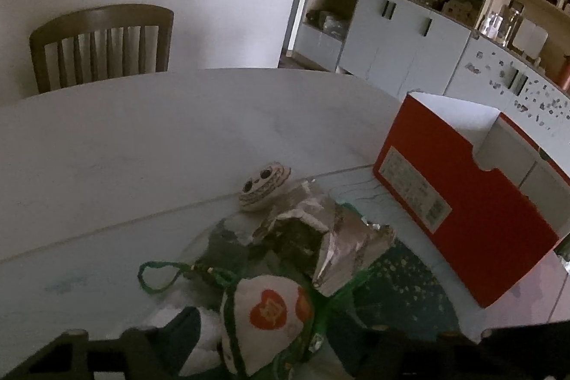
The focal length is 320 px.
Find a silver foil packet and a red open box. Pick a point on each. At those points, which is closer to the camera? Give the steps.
Silver foil packet: at (350, 246), depth ≈ 21.4 cm
Red open box: at (467, 212), depth ≈ 24.8 cm
Depths: 21.4 < 24.8
Closer to the camera: silver foil packet
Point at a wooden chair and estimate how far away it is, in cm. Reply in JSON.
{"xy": [101, 20], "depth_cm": 66.1}
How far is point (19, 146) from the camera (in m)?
0.267
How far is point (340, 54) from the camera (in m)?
2.224
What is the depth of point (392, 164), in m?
0.317
